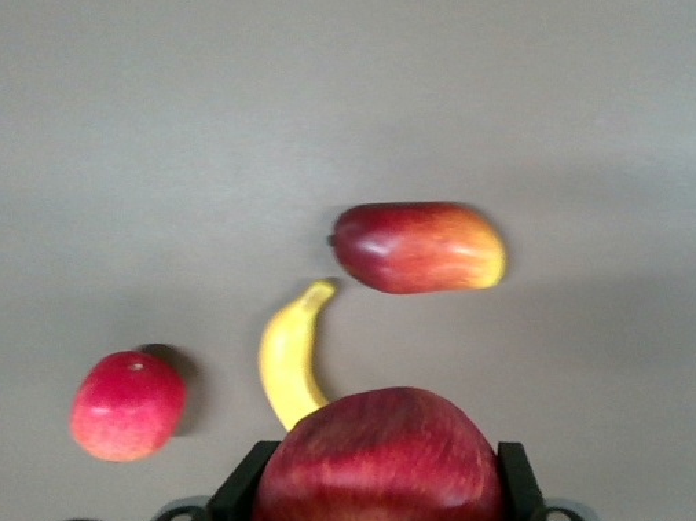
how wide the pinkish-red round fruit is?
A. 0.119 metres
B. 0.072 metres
B. 0.072 metres
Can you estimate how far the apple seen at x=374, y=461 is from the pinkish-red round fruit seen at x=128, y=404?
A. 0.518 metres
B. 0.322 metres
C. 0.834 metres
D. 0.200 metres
B. 0.322 metres
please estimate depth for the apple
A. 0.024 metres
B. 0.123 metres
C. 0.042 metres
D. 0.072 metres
B. 0.123 metres
